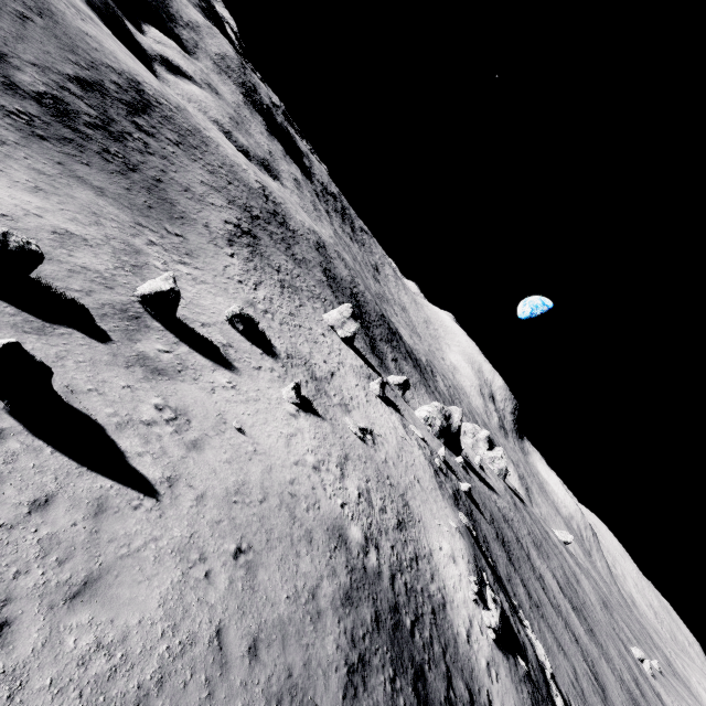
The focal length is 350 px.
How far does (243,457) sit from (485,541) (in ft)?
124

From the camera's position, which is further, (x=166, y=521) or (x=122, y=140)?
(x=122, y=140)

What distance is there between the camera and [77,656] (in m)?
5.98

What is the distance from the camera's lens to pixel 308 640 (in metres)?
10.1

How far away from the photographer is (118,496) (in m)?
8.71

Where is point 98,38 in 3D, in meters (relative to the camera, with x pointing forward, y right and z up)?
(45.41, -32.71, 40.51)

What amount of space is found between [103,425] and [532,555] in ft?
254

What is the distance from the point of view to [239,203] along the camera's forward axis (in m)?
55.8

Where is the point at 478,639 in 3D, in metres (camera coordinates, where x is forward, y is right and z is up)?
(20.28, 7.19, -16.45)

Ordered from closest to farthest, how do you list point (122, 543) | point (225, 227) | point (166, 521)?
1. point (122, 543)
2. point (166, 521)
3. point (225, 227)

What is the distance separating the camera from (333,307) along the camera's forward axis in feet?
225

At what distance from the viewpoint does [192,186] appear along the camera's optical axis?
4359 cm

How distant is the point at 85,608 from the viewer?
21.5ft

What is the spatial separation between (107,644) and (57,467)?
3974mm

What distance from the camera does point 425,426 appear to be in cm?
6159

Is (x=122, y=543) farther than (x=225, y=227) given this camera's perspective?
No

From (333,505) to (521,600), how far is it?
36660mm

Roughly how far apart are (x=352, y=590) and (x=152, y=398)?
34.3ft

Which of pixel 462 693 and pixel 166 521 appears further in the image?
pixel 462 693

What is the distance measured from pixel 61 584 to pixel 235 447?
8.12 metres

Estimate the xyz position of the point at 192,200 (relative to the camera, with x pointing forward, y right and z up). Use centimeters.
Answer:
(4144, -1884, 1793)

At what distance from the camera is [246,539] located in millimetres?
10977

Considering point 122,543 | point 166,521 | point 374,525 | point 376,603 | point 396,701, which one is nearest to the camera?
point 122,543
